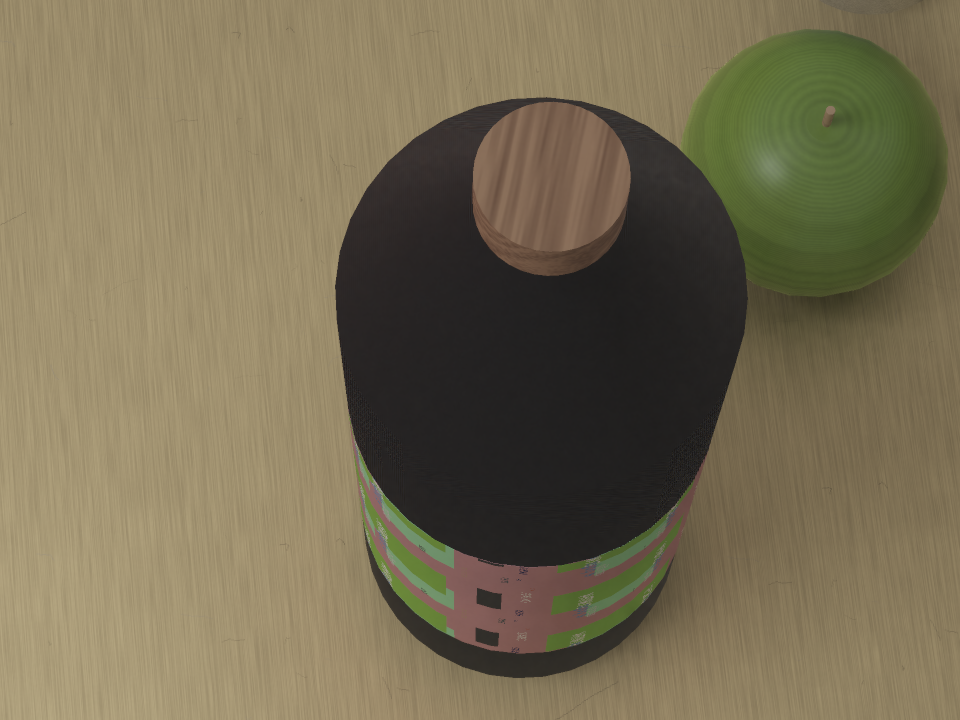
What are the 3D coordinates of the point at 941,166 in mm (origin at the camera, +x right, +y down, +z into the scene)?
(127, -53, 898)

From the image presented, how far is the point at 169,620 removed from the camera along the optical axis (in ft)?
2.999

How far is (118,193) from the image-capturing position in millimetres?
946

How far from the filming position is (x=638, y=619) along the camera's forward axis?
0.900 m

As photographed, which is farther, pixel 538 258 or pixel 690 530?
pixel 690 530

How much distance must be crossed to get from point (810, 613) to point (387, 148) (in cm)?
18.2

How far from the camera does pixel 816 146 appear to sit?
0.879 meters

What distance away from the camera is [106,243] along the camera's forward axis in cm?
94.2

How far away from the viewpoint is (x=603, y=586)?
0.803m

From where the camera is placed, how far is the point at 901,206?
887 mm

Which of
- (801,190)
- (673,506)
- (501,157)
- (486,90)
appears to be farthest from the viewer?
(486,90)

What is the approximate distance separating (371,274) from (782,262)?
0.771ft

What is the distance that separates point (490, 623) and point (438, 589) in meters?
0.023

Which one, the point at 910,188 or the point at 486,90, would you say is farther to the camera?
the point at 486,90

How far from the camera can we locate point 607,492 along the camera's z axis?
0.695m

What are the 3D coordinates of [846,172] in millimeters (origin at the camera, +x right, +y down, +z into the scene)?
(98, -50, 879)

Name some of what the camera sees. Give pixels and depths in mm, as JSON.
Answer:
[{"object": "bottle", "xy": [534, 375], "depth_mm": 659}]

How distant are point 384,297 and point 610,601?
177 millimetres
